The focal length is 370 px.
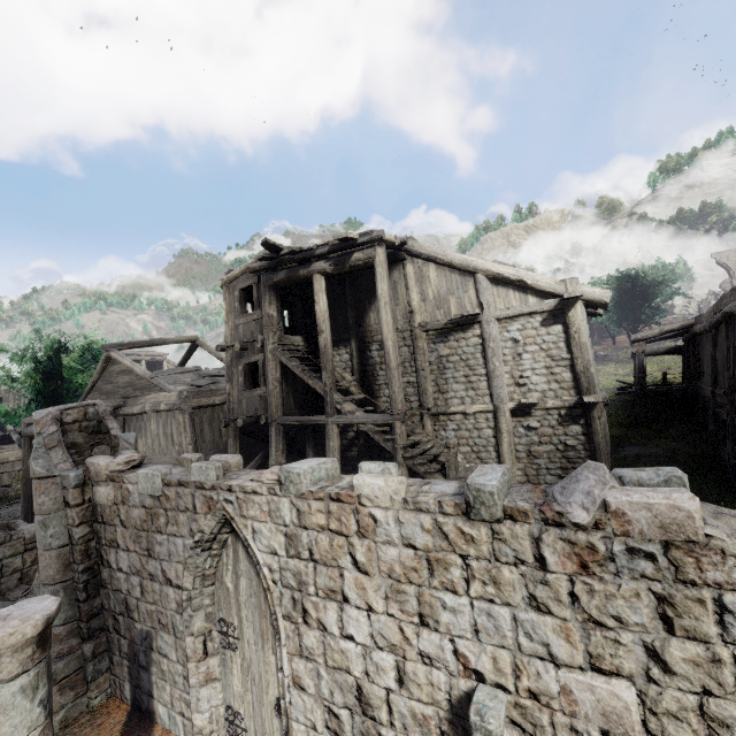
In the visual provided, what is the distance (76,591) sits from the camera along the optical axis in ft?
23.1

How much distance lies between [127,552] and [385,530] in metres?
5.42

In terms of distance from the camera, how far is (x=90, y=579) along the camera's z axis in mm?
7109

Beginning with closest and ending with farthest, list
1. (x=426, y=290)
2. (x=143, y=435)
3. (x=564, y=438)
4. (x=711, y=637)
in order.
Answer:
(x=711, y=637) < (x=564, y=438) < (x=426, y=290) < (x=143, y=435)

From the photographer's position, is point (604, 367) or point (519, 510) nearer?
point (519, 510)

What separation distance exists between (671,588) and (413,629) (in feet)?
8.21

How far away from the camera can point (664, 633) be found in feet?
9.82

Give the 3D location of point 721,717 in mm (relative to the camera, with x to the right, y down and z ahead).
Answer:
(2718, 2682, 2828)

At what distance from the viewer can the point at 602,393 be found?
399 inches

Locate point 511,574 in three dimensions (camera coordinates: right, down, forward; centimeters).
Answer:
(140, 201, 359)

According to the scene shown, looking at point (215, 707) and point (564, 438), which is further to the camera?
point (564, 438)

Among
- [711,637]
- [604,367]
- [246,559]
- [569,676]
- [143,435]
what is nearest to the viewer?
[711,637]

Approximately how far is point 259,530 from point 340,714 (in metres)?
2.38

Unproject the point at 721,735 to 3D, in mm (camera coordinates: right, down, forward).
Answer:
(2720, 2826, 2830)

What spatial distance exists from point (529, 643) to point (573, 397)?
8.49m

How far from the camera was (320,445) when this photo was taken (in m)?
14.6

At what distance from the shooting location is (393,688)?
4176 mm

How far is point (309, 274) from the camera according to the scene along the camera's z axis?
480 inches

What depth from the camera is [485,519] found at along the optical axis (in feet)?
12.1

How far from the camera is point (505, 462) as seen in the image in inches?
445

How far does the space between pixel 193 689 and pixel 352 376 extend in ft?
31.6

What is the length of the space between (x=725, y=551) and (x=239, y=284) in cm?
1414

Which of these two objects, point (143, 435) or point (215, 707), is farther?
point (143, 435)
